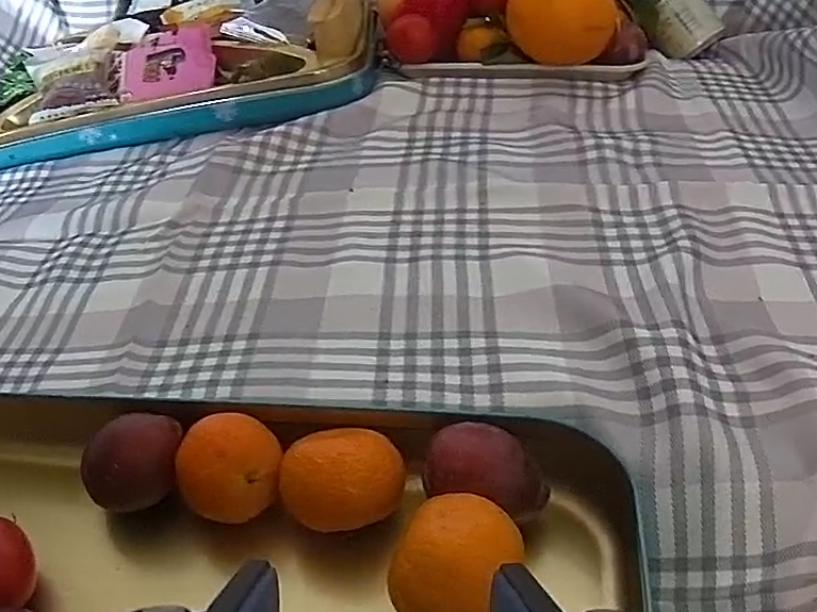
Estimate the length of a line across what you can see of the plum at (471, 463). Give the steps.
Physical span ≈ 4.1 cm
Endpoints: (425, 450), (543, 484)
Span in pixels = sqrt((543 - 425)^2 + (484 - 450)^2) = 123 px
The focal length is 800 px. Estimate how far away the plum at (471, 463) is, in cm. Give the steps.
Distance from the camera = focal length * physical span / span in pixels = 800 * 4.1 / 123 = 26.7 cm
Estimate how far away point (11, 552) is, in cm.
25.2
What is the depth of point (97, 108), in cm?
49.3
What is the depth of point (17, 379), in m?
0.332
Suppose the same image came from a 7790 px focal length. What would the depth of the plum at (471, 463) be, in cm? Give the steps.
Distance from the camera = focal length * physical span / span in pixels = 7790 * 4.1 / 123 = 259.7 cm
